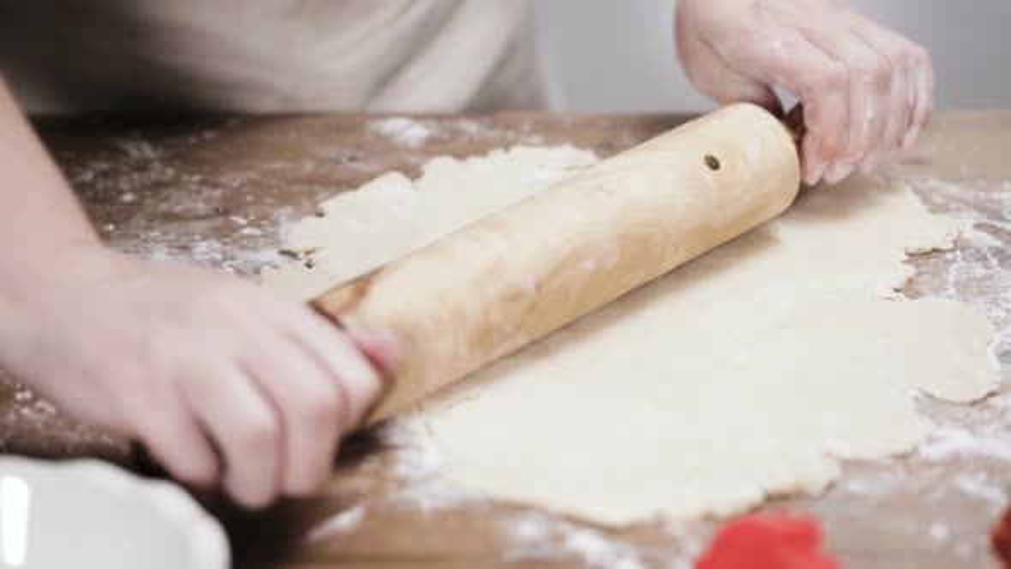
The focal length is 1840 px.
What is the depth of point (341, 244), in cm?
109.3
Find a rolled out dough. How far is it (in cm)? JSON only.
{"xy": [681, 348], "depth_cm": 98.4}
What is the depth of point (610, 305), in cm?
102.9
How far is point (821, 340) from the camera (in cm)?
98.9
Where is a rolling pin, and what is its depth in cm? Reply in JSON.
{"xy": [569, 249], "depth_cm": 97.1}
